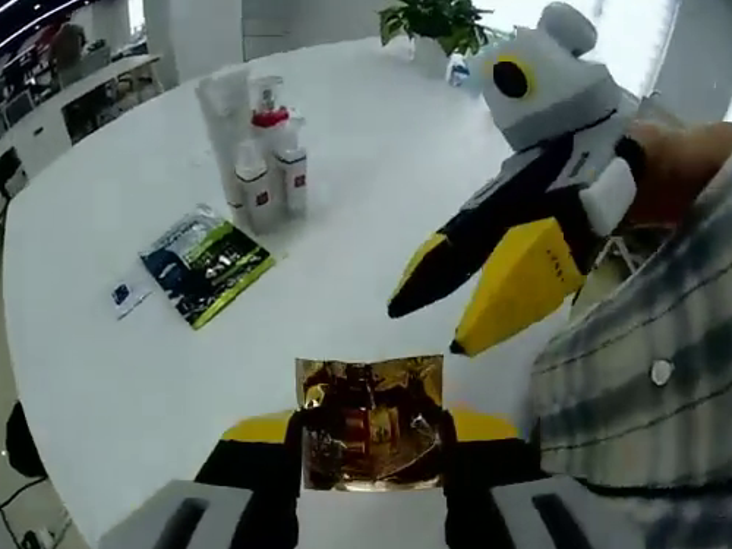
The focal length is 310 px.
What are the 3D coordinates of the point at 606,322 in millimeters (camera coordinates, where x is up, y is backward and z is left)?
(-33, -163, -165)

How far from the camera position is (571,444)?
0.151 m

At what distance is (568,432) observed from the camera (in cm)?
15.9

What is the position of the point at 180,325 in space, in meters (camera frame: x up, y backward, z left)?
(-0.052, -0.271, 0.188)

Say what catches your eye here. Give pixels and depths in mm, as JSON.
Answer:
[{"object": "round white bench", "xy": [368, 252], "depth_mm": 348}, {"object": "gold foil sachet", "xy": [372, 422], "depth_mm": 106}]

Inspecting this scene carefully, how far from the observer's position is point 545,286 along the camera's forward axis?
0.093 m

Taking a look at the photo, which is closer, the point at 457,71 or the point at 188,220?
the point at 188,220

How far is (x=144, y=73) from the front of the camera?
2506 millimetres

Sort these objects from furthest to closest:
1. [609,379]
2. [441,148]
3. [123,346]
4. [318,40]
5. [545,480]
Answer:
1. [318,40]
2. [441,148]
3. [123,346]
4. [609,379]
5. [545,480]

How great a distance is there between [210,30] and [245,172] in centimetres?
266.3

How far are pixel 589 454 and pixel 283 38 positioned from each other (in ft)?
11.720

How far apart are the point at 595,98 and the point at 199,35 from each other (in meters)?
2.852

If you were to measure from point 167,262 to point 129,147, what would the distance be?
43.3 centimetres

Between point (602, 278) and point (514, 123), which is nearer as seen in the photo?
point (514, 123)

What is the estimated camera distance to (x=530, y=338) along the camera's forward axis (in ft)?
0.959

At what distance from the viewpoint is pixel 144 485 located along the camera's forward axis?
16.9 cm

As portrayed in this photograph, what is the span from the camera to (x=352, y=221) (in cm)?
37.7

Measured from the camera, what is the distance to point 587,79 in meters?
0.097
